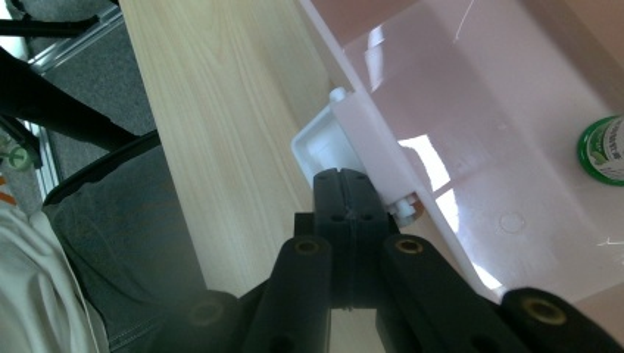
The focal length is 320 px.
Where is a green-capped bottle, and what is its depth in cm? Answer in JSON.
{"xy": [605, 149], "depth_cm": 16.3}
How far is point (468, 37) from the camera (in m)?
0.205
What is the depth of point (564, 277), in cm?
17.7
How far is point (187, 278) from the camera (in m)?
0.328
